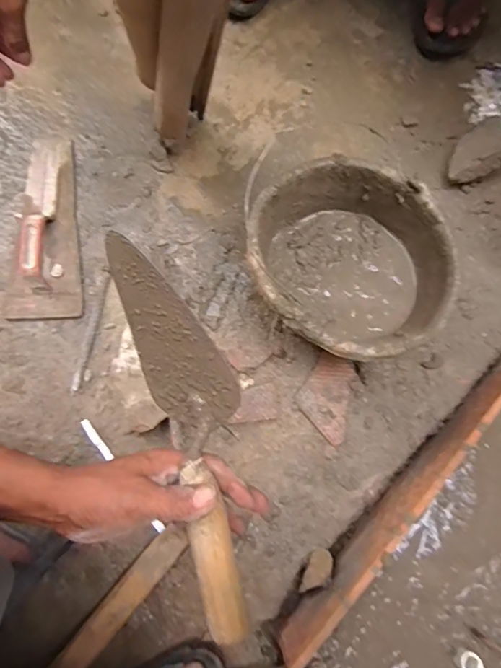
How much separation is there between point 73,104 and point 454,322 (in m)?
0.69

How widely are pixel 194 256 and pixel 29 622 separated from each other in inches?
20.22

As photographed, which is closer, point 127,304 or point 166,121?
point 127,304

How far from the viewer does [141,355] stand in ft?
1.13

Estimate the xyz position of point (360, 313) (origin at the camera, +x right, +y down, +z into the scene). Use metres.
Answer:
(0.137, -0.026, 0.545)

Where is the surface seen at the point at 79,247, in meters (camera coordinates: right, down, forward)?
(-0.249, -0.126, 0.637)

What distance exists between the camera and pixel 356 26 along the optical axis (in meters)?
0.75

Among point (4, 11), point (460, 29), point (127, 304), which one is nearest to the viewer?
point (127, 304)

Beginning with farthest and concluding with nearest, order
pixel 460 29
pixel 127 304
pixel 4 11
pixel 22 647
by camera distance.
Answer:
pixel 460 29 > pixel 22 647 > pixel 4 11 > pixel 127 304

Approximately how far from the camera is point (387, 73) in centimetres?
72.7

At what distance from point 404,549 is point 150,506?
1.275 feet

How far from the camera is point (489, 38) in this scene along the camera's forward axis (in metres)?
0.74

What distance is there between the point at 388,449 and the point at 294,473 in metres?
0.13

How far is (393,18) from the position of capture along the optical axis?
0.74 meters

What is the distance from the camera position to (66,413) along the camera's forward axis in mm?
592

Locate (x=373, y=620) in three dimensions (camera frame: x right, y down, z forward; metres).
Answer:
(0.148, 0.345, 0.524)

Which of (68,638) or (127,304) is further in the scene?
(68,638)

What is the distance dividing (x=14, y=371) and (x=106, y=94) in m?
0.47

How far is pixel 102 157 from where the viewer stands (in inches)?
26.73

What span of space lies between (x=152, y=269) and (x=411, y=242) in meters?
0.39

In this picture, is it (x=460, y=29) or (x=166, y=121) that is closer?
(x=166, y=121)

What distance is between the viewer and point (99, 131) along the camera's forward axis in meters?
0.69

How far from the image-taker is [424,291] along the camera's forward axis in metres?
0.54
